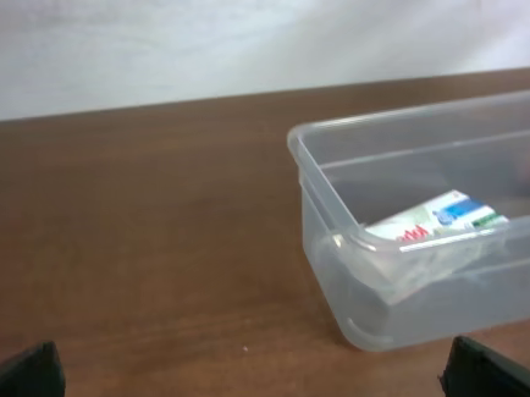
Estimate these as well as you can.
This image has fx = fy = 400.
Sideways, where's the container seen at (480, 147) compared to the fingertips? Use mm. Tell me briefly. Approximately 169 millimeters right.
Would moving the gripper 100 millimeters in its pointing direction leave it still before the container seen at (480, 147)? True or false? true
